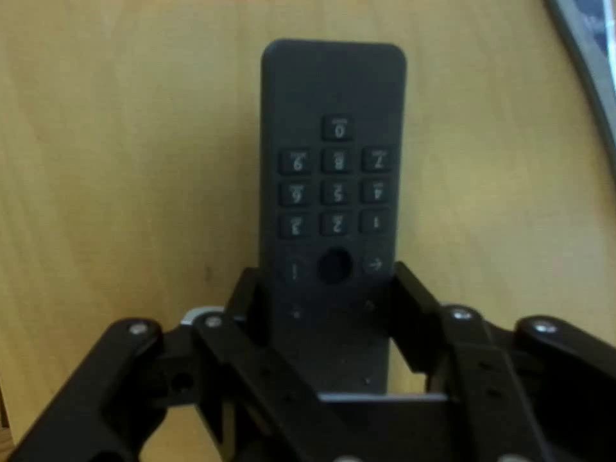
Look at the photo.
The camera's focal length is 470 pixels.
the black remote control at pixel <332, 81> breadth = 4 centimeters.
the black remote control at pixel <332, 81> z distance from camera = 14 centimeters.
